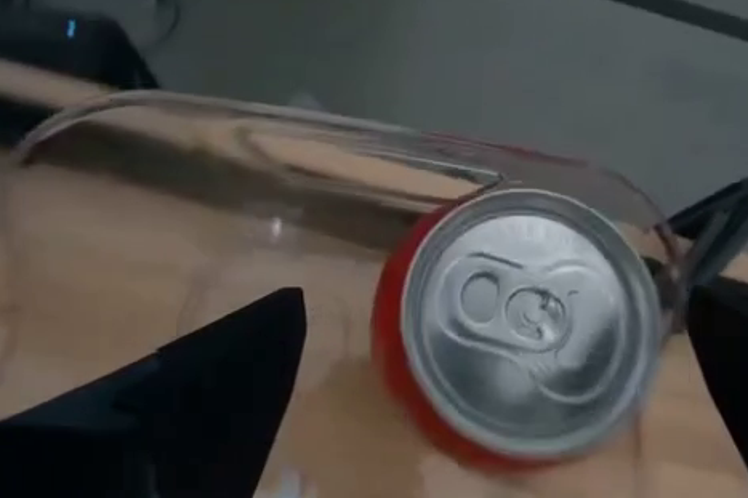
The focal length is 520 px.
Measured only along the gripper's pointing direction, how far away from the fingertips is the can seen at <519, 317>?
0.9 centimetres.
